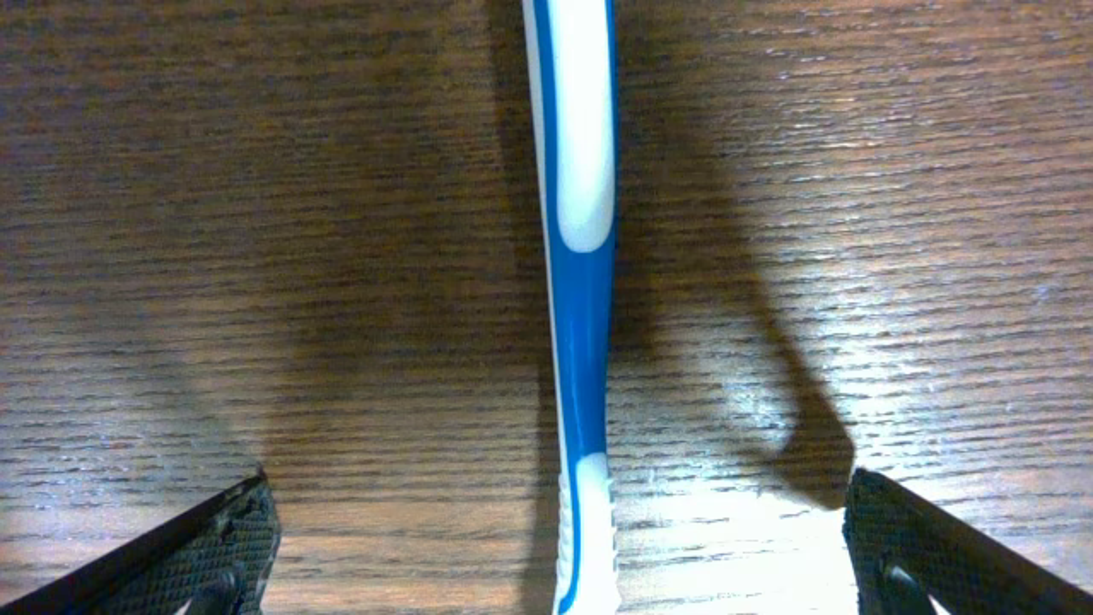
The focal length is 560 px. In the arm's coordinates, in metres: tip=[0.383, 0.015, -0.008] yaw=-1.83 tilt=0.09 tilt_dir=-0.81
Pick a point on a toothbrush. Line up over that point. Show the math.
Toothbrush: at (567, 24)
Spot straight below the gripper: (539, 495)
Error right in the image ≈ 0.003 m
Error up in the image ≈ 0.074 m
Image right, in the arm's axes = (cos(yaw), sin(yaw)) = (cos(-1.83), sin(-1.83)) = (-0.256, -0.967)
Image up, in the arm's axes = (-sin(yaw), cos(yaw)) = (0.967, -0.256)
Move = error right × image right + error up × image up = 0.003 × (-0.256, -0.967) + 0.074 × (0.967, -0.256) = (0.071, -0.022) m
New position = tip + move = (0.383, 0.015) + (0.071, -0.022) = (0.454, -0.007) m
Distance to move = √(0.071² + (-0.022)²) = 0.074 m
Lined up before moving (within 0.02 m)? 0.074 ≥ 0.02, so no
